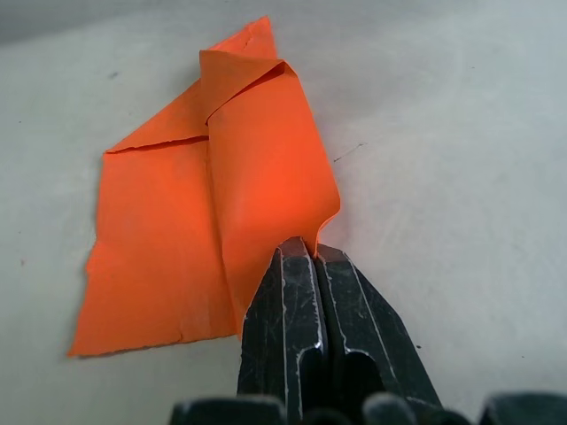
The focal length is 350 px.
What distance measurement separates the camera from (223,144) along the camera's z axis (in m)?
0.121

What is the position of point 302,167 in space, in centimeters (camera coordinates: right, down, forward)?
(0.5, -1.4, 11.2)

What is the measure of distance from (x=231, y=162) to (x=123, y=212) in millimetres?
41

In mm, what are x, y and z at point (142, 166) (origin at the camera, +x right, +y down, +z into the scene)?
(-53, -17, 128)

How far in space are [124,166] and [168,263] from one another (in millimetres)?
47

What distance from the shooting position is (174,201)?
0.119m

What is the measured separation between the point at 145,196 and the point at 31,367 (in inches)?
2.39

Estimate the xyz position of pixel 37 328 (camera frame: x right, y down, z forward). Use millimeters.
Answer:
(-78, 37, 107)

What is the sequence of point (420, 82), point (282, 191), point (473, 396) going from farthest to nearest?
point (420, 82) > point (282, 191) > point (473, 396)

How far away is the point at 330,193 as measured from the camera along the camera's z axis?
0.356 feet

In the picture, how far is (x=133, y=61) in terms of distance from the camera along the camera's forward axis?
0.171 m

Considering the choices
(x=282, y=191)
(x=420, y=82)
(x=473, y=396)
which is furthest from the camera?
(x=420, y=82)

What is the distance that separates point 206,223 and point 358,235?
4.9 centimetres

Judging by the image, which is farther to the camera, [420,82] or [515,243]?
[420,82]

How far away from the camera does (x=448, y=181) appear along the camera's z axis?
0.115 meters

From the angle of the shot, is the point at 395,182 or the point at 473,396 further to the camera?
the point at 395,182

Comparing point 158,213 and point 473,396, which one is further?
point 158,213

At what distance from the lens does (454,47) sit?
142mm

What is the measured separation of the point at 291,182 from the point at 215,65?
6.5cm

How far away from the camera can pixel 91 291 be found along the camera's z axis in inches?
4.12

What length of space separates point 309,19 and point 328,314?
0.147m

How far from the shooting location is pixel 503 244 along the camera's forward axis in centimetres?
10.2

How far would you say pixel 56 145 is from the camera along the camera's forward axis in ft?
0.486
